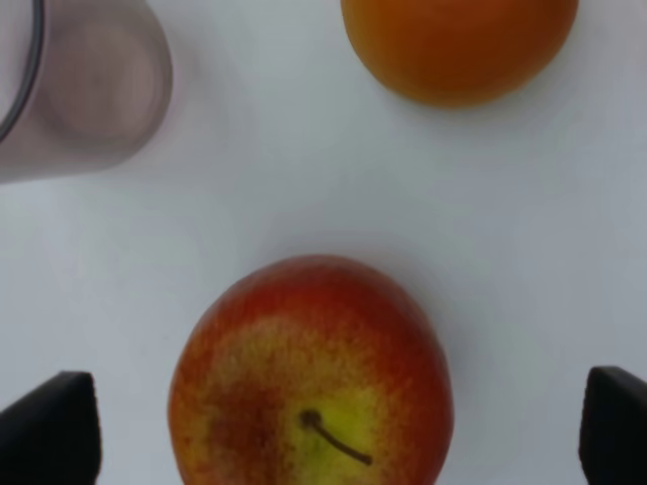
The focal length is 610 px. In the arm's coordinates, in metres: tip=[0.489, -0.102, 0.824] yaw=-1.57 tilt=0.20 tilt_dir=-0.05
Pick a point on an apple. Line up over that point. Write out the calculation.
Apple: at (310, 379)
Going straight down, the gripper lands at: (340, 353)
Gap right in the picture ~ -0.007 m
Gap up in the picture ~ -0.006 m
Picture right, in the arm's axes = (cos(yaw), sin(yaw)) = (cos(-1.57), sin(-1.57)) = (0.001, -1.000)
Picture up, in the arm's axes = (-sin(yaw), cos(yaw)) = (1.000, 0.001)
Move = gap right * picture right + gap up * picture up = -0.007 * (0.001, -1.000) + (-0.006) * (1.000, 0.001) = (-0.006, 0.007) m
New position = tip + move = (0.489, -0.102) + (-0.006, 0.007) = (0.483, -0.095) m
Length of the move = sqrt((-0.006)**2 + 0.007**2) = 0.009 m
Lined up to begin with (within 0.02 m)? 0.009 < 0.02, so yes
